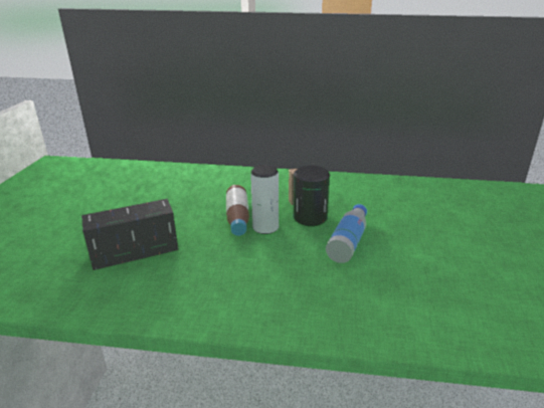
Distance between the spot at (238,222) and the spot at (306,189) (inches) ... 5.8
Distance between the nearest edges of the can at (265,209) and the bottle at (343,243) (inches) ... 4.7
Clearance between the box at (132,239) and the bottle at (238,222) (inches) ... 4.1
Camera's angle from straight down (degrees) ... 60
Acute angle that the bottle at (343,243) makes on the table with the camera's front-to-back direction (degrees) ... 25
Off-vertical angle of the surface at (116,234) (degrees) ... 0
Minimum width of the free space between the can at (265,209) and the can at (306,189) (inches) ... 1.5
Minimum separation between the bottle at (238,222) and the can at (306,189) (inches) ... 3.7
